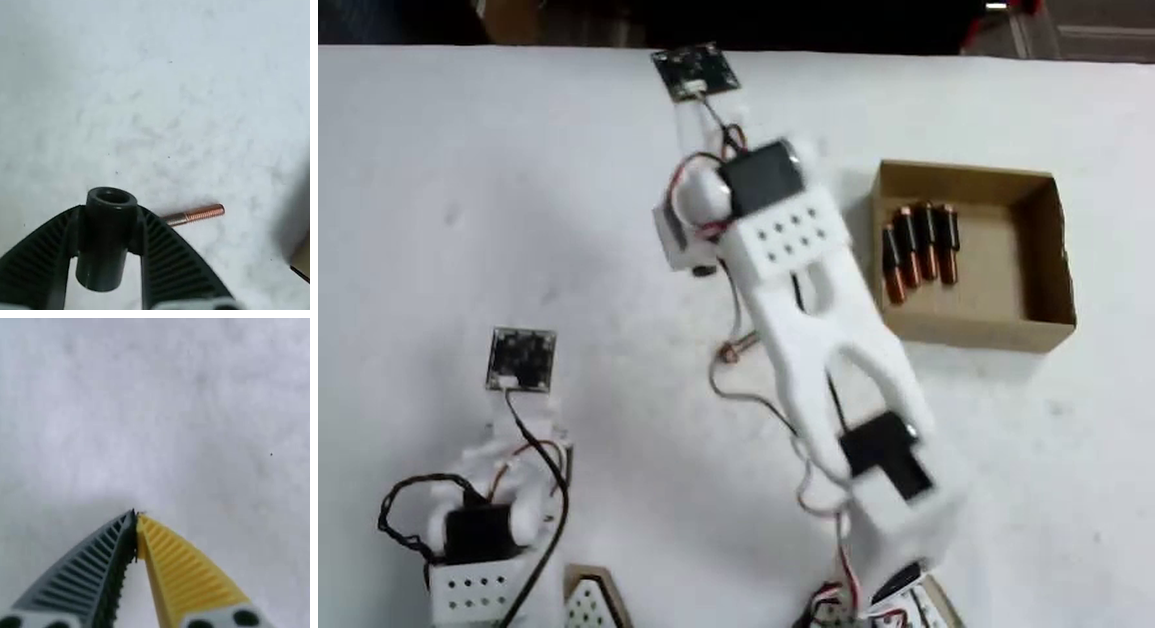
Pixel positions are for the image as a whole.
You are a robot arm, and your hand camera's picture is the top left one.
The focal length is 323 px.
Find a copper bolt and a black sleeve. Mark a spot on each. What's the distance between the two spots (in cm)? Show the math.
Copper bolt: at (194, 215), depth ≈ 24.0 cm
Black sleeve: at (107, 248), depth ≈ 12.3 cm
Gap across the image ≈ 6.2 cm
Depth gap = 24.0 − 12.3 = 11.7 cm
Distance = √(gap across the image² + depth gap²) = √(6.2² + 11.7²) = 13.2 cm
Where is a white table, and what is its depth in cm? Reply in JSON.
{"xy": [22, 75], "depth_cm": 24.9}
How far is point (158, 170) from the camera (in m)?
0.246
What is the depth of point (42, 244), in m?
0.103
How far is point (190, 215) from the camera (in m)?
0.240
